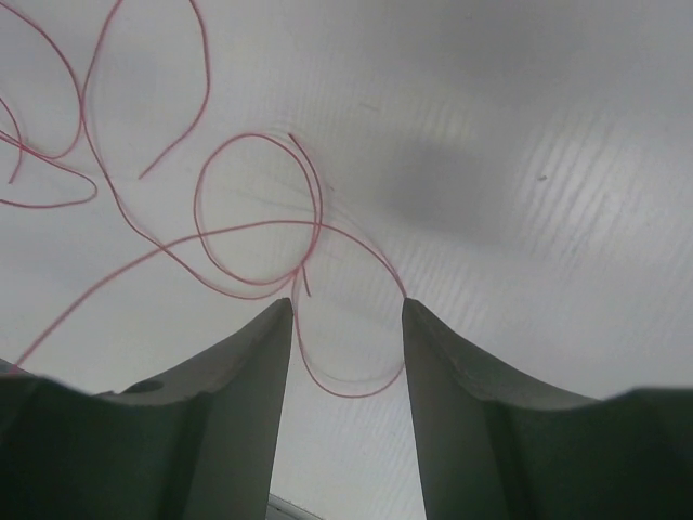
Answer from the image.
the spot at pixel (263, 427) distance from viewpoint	103 mm.
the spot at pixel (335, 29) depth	195 mm.
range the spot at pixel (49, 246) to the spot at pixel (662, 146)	358 mm.
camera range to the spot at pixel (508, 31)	175 mm.
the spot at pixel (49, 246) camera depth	290 mm.
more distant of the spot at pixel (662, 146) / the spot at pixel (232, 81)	The spot at pixel (232, 81).
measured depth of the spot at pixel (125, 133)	245 mm.
